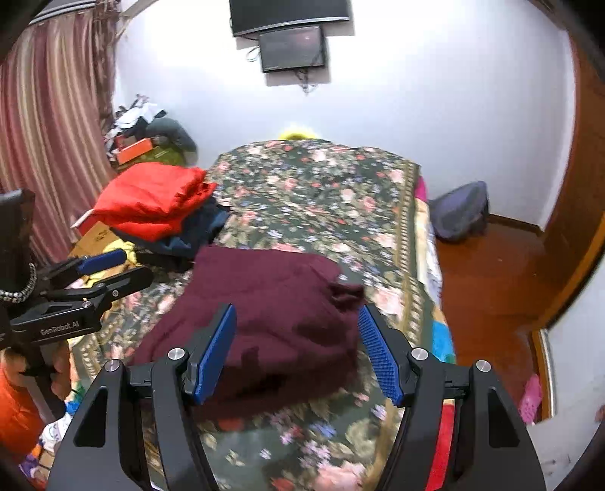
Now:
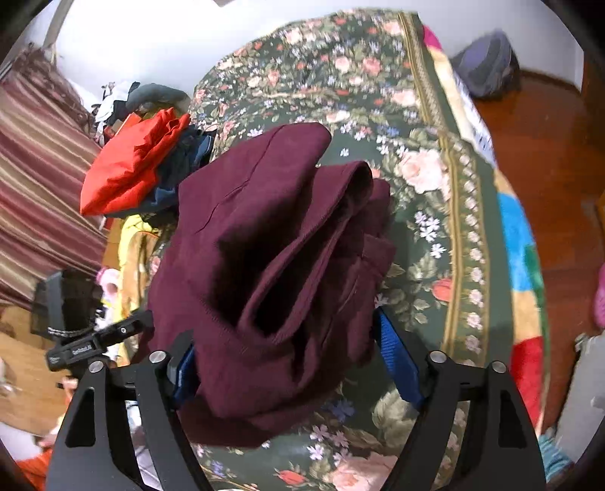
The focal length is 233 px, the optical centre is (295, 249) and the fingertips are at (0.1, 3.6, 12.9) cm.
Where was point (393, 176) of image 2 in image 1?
[370, 300]
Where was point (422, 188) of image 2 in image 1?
[386, 311]
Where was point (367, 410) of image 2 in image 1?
[343, 431]
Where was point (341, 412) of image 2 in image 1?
[327, 431]
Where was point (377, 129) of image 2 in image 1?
[366, 266]
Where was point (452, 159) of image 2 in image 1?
[409, 296]
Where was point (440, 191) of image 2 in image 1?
[396, 315]
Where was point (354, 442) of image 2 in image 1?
[333, 454]
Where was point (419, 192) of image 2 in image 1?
[383, 313]
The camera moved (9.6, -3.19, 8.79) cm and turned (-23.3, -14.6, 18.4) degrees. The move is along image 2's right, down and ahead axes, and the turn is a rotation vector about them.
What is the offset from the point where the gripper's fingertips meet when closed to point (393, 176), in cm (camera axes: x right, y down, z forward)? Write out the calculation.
In image 1: (370, 300)
Lens distortion: noticeable, but triangulation still works here
Corrected for the turn = (370, 300) rotated by (23.3, 14.6, -18.4) degrees = (443, 164)
Shift in x = 443 - 393 = 50 px
Pixels from centre = 443 - 295 = 148 px
Depth = (focal length · move right - pixels from centre · move ahead) / shift = (233 · 9.6 - 148 · 8.79) / 50 = (2236.8 - 1300.92) / 50 = 935.88 / 50 = 18.7 cm
Right of the camera ≈ 8.9 cm
Down from the camera ≈ -6.6 cm
From the fingertips = (right, down, depth) - fingertips = (8.9, -6.6, 18.7) - (0.1, 3.6, 12.9) = (8.8, -10.2, 5.8) cm
Between the fingers? no
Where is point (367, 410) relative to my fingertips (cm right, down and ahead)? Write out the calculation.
In image 1: (343, 431)
Lens distortion: too large to triangulate
Depth ≈ 12.1 cm
Right of the camera ≈ 4.8 cm
Down from the camera ≈ 10.6 cm
From the fingertips = (right, down, depth) - fingertips = (4.8, 10.6, 12.1) - (0.1, 3.6, 12.9) = (4.7, 7.0, -0.8) cm
Between the fingers? no
